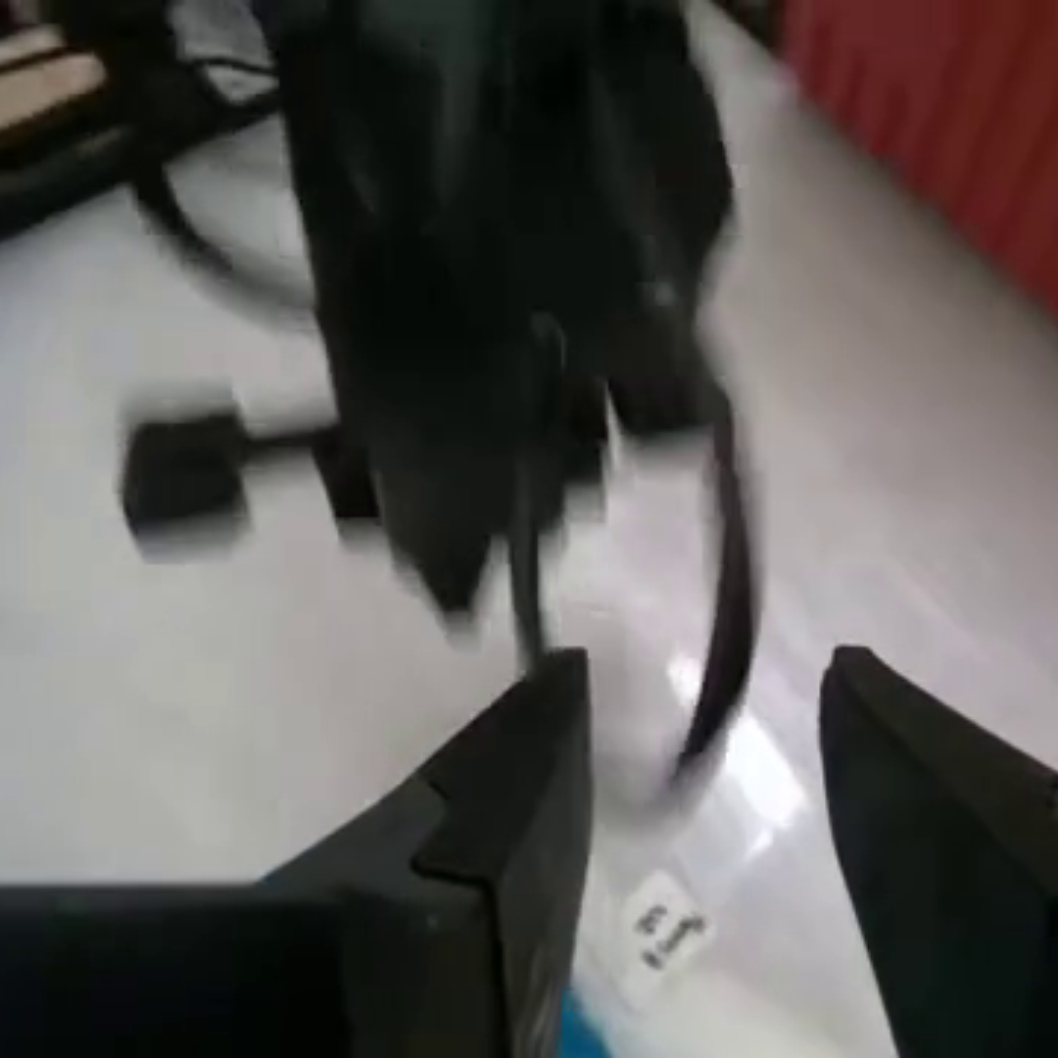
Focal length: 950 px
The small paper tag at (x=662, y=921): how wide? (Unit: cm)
about 4.5 cm
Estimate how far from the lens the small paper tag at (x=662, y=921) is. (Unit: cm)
about 42.8 cm
